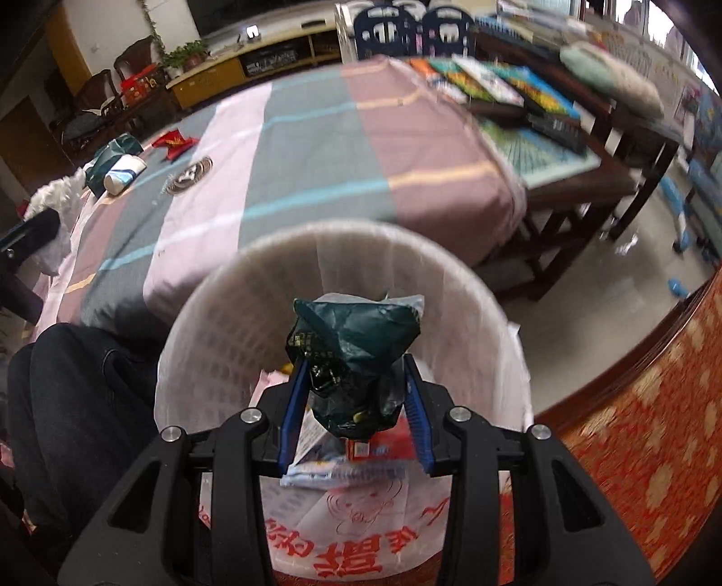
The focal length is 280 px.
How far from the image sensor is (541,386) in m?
0.564

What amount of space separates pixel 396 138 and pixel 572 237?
39.4 centimetres

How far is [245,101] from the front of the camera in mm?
461

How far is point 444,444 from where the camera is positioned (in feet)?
0.212

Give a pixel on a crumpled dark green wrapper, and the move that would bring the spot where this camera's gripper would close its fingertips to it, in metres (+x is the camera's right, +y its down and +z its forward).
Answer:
(356, 333), offset (-0.002, -0.023, -0.037)

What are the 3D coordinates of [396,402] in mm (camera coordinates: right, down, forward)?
(15, 44, 104)

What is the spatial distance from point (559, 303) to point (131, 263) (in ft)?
3.181

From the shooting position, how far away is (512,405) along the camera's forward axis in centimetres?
15.2

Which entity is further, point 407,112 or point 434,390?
point 407,112

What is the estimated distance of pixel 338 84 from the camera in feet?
1.397

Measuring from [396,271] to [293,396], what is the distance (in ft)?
0.558

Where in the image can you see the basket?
(216, 315)

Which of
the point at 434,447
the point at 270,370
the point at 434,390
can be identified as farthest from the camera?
the point at 270,370

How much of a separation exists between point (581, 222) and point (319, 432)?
0.580 meters

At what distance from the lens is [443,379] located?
26.4 cm

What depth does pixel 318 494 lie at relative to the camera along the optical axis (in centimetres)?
22.9

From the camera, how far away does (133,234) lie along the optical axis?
302 mm

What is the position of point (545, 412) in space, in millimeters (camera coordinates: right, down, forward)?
(426, 273, 484)

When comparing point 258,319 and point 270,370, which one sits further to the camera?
point 270,370
